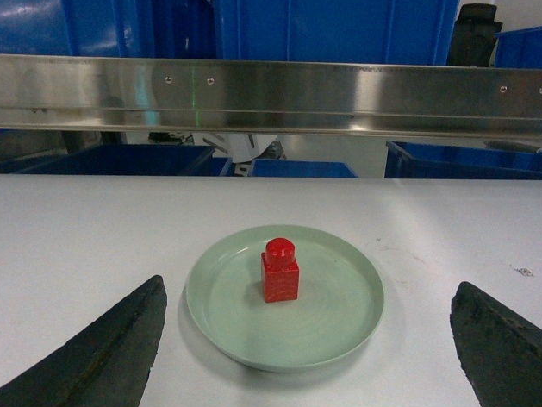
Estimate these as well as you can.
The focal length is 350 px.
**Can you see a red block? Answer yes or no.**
Yes.

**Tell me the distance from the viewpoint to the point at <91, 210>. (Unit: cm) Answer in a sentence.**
The point at <91, 210> has a depth from the camera of 46.7 cm.

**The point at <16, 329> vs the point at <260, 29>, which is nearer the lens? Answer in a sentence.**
Of the point at <16, 329> and the point at <260, 29>, the one in front from the camera's view is the point at <16, 329>.

